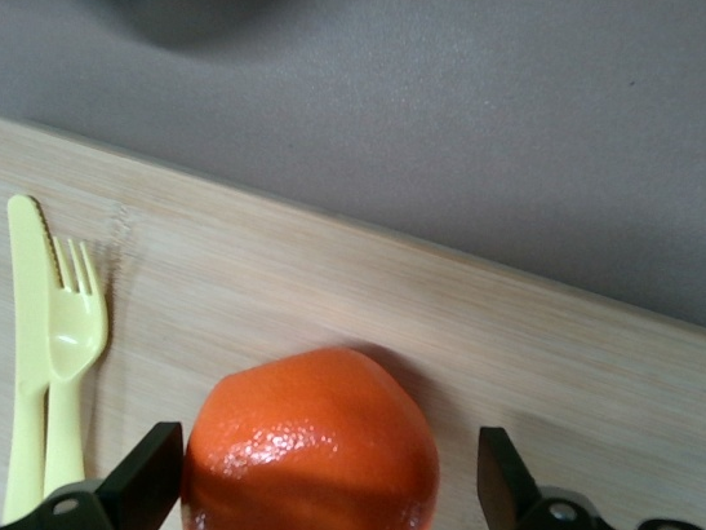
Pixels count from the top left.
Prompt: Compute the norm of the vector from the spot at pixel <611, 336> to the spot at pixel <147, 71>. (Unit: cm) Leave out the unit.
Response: 19.0

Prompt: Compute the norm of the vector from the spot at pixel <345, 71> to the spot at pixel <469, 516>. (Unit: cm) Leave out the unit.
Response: 16.4

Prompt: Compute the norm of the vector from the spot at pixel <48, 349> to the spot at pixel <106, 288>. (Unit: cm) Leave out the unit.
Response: 3.4

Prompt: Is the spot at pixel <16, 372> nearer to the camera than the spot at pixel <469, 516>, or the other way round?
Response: spot at pixel <469, 516>

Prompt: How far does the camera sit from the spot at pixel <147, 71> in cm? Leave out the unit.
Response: 19.1

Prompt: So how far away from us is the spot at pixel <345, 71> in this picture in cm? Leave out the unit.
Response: 17.5

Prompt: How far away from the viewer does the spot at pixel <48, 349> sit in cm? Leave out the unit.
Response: 19.8

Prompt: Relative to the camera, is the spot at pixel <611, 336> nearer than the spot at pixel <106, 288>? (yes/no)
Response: yes

